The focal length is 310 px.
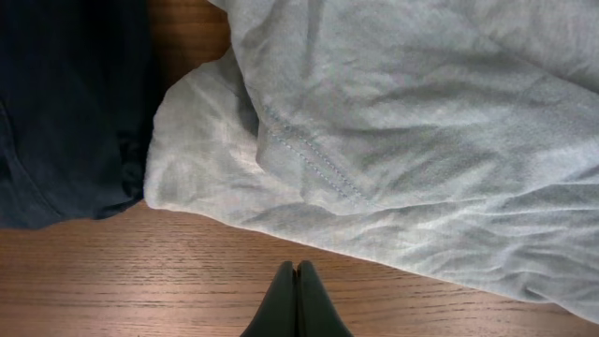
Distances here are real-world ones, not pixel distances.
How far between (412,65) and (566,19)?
0.07 meters

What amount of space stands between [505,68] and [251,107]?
0.382 feet

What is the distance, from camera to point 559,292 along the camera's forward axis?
7.00 inches

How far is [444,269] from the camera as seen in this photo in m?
0.17

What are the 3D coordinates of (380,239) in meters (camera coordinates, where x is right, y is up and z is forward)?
(0.044, -0.039, 0.167)

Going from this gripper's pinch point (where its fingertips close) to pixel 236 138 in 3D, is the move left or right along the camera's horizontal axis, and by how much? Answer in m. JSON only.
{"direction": "left", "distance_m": 0.028}

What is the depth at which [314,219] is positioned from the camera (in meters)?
0.16

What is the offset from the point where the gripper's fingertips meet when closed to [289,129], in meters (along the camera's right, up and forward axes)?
(-0.004, 0.051, 0.036)

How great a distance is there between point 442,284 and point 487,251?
0.04 m

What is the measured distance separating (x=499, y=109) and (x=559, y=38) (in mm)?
46

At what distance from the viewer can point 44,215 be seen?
0.14 metres

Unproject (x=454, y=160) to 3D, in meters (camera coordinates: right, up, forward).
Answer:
(0.074, 0.004, 0.145)

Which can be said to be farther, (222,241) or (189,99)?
(222,241)

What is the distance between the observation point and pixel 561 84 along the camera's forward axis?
13.2cm

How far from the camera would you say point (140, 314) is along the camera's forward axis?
215 mm

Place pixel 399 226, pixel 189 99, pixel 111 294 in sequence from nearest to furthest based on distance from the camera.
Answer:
1. pixel 189 99
2. pixel 399 226
3. pixel 111 294

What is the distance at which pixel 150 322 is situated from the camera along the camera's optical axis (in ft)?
0.71

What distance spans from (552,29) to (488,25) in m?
0.03

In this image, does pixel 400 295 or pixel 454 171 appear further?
pixel 400 295

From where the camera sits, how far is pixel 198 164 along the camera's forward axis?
0.467 feet

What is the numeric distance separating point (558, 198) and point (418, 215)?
0.07 meters

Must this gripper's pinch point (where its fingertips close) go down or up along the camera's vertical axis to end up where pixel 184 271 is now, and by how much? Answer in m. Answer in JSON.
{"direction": "down", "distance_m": 0.034}

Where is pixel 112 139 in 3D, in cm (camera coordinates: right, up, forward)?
(-8.6, 1.4, 13.8)

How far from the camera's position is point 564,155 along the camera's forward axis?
134 mm

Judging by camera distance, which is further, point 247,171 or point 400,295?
point 400,295

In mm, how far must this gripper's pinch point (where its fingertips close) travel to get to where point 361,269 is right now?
105

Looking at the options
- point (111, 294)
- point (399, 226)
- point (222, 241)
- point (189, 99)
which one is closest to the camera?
point (189, 99)
